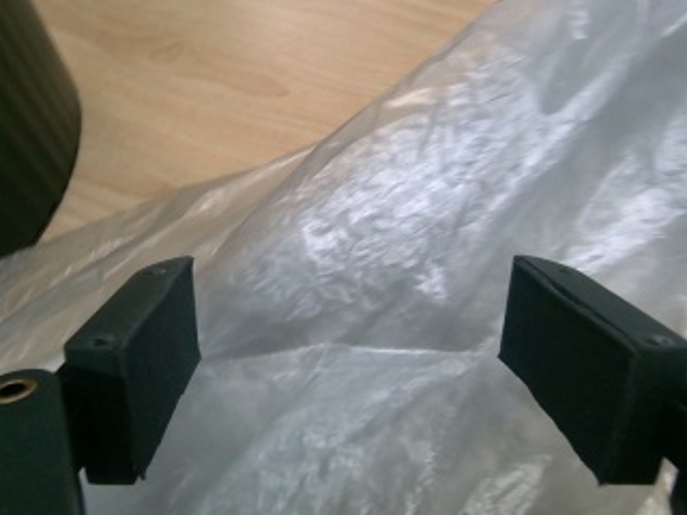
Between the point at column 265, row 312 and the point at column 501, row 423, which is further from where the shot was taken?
the point at column 265, row 312

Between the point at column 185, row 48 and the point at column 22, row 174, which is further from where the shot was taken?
the point at column 185, row 48

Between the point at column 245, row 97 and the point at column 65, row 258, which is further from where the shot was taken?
the point at column 245, row 97

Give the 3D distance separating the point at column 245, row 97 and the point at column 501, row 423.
around 13.9 cm

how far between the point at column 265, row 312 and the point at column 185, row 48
around 12.9 cm

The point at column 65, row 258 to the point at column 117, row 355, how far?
around 9.7 cm

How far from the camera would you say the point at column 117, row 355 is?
around 6.1 cm

